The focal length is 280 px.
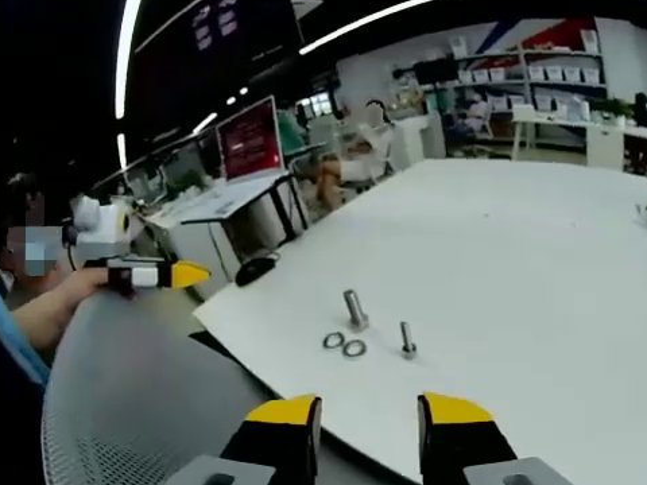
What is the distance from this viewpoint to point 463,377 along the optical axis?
28.4 centimetres

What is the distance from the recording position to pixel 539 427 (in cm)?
18.4

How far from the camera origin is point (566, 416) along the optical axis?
6.92 inches

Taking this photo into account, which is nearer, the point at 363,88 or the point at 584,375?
the point at 584,375

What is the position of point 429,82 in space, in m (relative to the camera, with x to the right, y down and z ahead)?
(1.574, -2.584, 3.793)

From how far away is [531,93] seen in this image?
3838 millimetres

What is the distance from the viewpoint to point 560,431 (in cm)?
16.7

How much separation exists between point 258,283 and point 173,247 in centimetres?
200.1

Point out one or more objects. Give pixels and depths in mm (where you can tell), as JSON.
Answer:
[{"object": "grey mesh chair", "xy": [135, 419]}, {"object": "stud", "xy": [353, 309], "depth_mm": 408}, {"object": "bolt", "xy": [407, 340], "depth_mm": 333}]

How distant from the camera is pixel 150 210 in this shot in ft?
12.21

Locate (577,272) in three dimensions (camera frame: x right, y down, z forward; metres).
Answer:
(0.439, 0.040, 0.349)

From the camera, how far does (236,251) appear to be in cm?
252.9

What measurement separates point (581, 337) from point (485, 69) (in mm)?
6274

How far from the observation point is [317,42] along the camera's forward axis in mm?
4712

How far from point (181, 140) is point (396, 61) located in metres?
4.86

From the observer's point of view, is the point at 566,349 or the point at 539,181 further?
the point at 539,181

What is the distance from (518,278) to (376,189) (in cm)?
71.5
